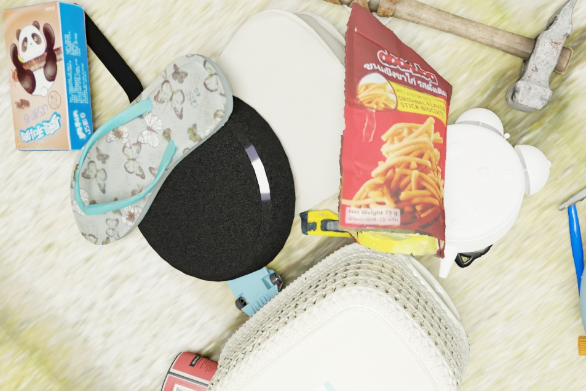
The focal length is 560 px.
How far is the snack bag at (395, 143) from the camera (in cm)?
51.1
